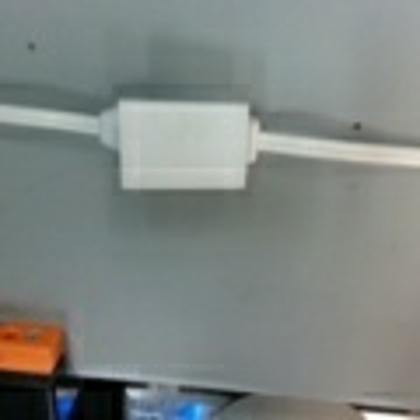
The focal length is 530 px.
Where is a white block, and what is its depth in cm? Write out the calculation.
Pixel: (162, 145)
Endpoints: (120, 145), (246, 145)
Size in the image = 246 - 120 = 126 px
Physical size ≈ 4.3 cm
Distance from the camera = focal length · physical size / size in the image = 530 · 4.3 / 126 = 18.1 cm
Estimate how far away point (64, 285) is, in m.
0.238
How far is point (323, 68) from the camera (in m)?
0.193
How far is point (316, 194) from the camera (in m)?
0.213
